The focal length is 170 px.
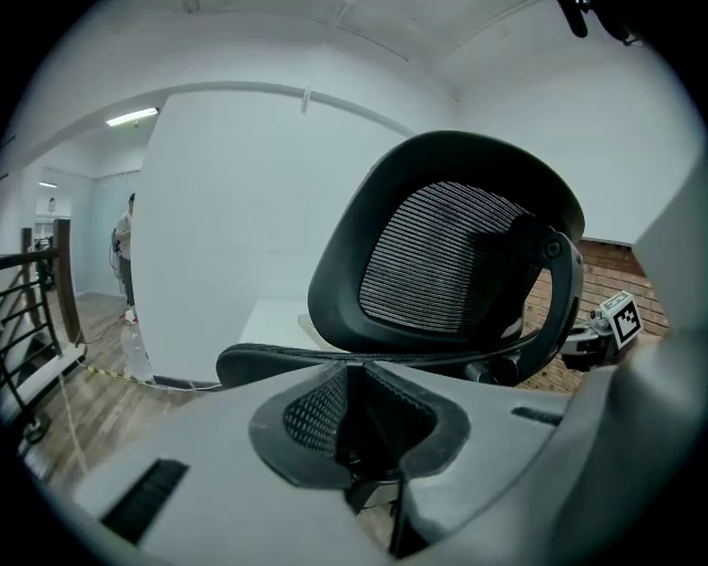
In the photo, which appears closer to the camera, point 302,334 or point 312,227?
point 302,334

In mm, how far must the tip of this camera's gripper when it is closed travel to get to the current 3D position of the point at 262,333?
613

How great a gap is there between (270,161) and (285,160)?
0.295 feet

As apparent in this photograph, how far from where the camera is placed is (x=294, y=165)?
2.736 feet

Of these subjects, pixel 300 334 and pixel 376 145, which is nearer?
pixel 300 334

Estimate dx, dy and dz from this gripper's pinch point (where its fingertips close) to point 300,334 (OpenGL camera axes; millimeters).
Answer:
(-230, -157, -508)

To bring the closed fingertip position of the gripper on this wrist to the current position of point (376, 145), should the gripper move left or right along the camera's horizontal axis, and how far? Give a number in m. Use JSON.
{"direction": "right", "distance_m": 0.129}

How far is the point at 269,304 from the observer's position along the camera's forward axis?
2.824 ft

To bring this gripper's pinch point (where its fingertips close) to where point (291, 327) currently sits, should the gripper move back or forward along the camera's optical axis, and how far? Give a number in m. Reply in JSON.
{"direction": "forward", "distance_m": 0.547}

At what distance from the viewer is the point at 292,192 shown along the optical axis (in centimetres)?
87.2

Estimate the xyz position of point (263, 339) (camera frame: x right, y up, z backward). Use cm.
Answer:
(-33.4, -21.3, -53.5)

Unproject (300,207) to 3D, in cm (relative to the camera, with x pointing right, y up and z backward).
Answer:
(-33.4, 43.4, -90.9)

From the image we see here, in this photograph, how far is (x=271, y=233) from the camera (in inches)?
34.68

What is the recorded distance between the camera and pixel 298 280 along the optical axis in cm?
100.3

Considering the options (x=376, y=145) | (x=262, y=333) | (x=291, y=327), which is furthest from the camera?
(x=376, y=145)

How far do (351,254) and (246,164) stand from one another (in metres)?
1.07

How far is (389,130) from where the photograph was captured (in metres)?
0.99

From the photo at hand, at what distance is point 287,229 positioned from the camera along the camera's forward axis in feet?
2.99

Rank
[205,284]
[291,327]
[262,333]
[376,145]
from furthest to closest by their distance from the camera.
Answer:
[376,145], [205,284], [291,327], [262,333]

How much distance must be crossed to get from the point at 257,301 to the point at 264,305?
13.7 centimetres

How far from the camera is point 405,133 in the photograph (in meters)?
1.03

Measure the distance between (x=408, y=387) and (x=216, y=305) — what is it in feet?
3.83

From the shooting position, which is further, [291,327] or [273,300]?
[273,300]

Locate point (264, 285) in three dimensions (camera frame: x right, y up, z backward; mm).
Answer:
(-553, -30, -929)

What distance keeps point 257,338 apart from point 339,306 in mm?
556

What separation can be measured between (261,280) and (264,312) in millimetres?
251

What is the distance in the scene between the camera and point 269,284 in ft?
3.08
